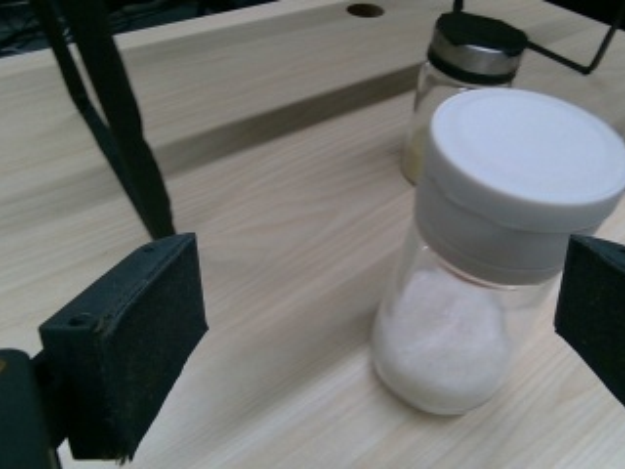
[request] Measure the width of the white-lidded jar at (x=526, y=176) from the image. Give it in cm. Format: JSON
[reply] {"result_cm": 5.2}
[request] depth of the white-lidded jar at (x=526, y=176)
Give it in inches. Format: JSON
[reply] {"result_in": 4.4}
